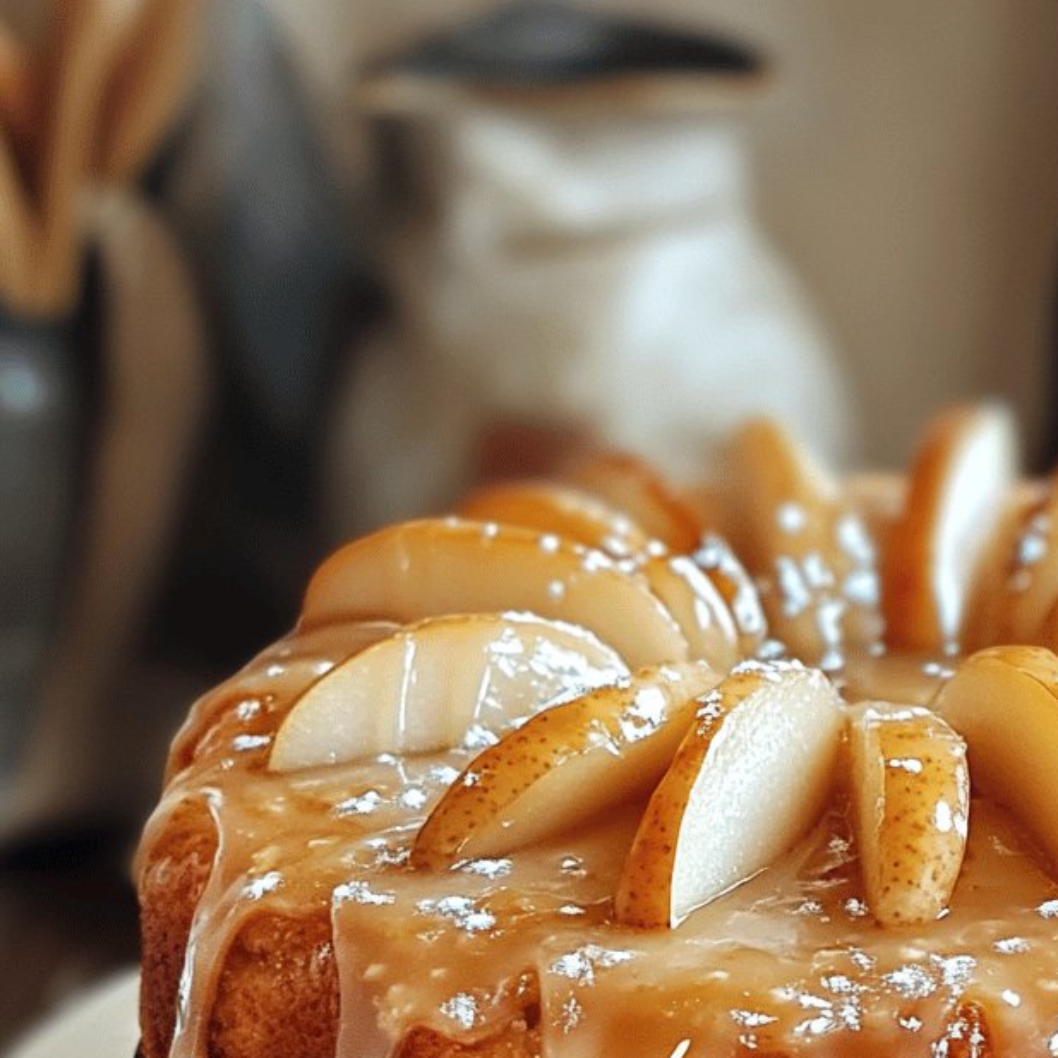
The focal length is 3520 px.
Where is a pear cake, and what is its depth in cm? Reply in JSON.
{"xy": [895, 931], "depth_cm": 52.4}
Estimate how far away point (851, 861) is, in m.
0.546
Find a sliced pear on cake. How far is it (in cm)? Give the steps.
Location: (523, 582)
Endpoints: (323, 565), (724, 609)
Size in the image = sqrt((724 - 323)^2 + (609 - 565)^2) = 403 px
Physical size ≈ 6.9 cm
Depth = focal length * physical size / size in the image = 3520 * 6.9 / 403 = 60.3 cm
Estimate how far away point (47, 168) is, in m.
0.932
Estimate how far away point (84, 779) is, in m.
1.044
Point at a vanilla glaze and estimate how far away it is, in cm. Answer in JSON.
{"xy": [889, 995], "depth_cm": 51.1}
